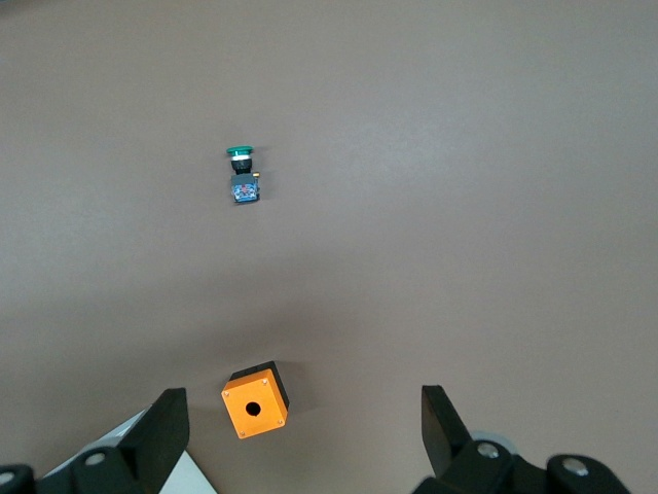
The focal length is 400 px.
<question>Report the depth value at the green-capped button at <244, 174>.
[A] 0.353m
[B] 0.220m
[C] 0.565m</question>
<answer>C</answer>
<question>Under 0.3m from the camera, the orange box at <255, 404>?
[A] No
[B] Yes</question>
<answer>A</answer>
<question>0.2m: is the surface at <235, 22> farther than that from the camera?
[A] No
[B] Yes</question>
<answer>B</answer>
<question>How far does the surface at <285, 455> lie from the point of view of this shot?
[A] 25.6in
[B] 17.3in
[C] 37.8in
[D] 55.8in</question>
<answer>A</answer>
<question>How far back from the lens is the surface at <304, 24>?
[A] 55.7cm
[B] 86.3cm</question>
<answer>A</answer>
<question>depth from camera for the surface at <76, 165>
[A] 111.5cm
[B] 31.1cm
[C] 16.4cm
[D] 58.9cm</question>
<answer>D</answer>
